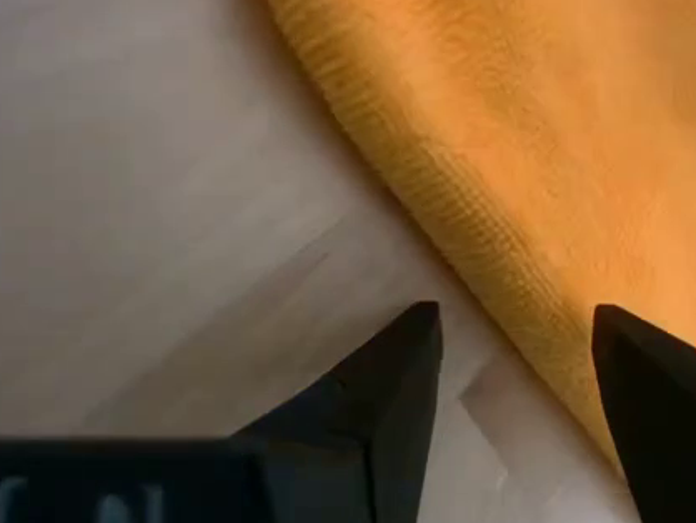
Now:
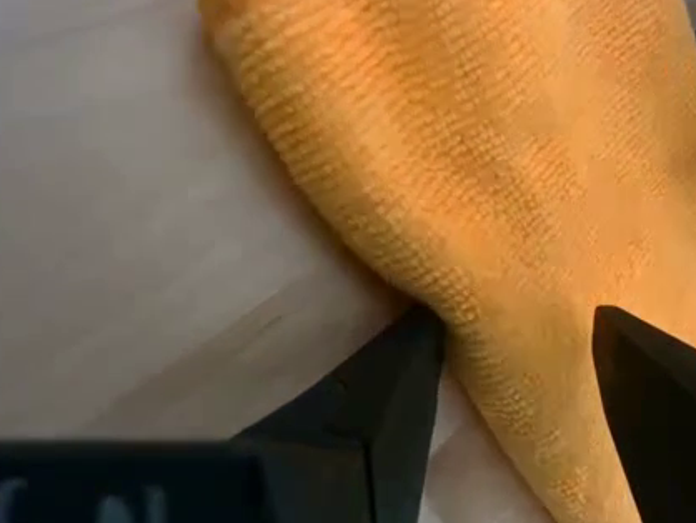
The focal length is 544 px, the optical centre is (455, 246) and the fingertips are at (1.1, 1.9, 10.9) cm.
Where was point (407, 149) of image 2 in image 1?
[445, 85]
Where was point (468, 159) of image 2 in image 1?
[501, 95]
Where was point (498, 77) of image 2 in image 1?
[529, 12]
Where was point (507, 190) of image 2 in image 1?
[535, 124]
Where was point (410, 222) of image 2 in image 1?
[450, 156]
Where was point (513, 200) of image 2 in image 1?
[541, 133]
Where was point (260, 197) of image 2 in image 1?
[301, 139]
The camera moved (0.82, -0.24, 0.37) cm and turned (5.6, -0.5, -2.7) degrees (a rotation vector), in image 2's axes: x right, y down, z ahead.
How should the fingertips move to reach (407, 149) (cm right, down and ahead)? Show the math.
Match in image 1: (445, 85)
Lens distortion: small
Corrected for the turn = (445, 85) rotated by (-5.6, 0.5, 2.7) degrees = (456, 141)
Shift in x = 456 - 407 = 49 px
Pixels from centre = 456 - 455 = 1 px
Depth = (focal length * move right - pixels from centre * move ahead) / shift = (544 * 0.82 - 1 * 0.37) / 49 = (446.08 - 0.37) / 49 = 445.71 / 49 = 9.1 cm
Right of the camera = (x - centre x) * depth / focal length = (407 - 455) * 9.1 / 544 = -0.8 cm
Down from the camera = (y - centre y) * depth / focal length = (149 - 246) * 9.1 / 544 = -1.6 cm
Offset = (right, down, depth) - fingertips = (-0.8, -1.6, 9.1) - (1.1, 1.9, 10.9) = (-1.9, -3.5, -1.8) cm
Between the fingers? no
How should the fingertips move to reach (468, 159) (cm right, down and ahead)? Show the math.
Match in image 1: (501, 95)
Lens distortion: small
Corrected for the turn = (501, 95) rotated by (-5.6, 0.5, 2.7) degrees = (510, 153)
Shift in x = 510 - 468 = 42 px
Pixels from centre = 510 - 455 = 55 px
Depth = (focal length * move right - pixels from centre * move ahead) / shift = (544 * 0.82 - 55 * 0.37) / 42 = (446.08 - 20.35) / 42 = 425.73 / 42 = 10.1 cm
Right of the camera = (x - centre x) * depth / focal length = (468 - 455) * 10.1 / 544 = 0.2 cm
Down from the camera = (y - centre y) * depth / focal length = (159 - 246) * 10.1 / 544 = -1.6 cm
Offset = (right, down, depth) - fingertips = (0.2, -1.6, 10.1) - (1.1, 1.9, 10.9) = (-0.9, -3.5, -0.8) cm
Between the fingers? no
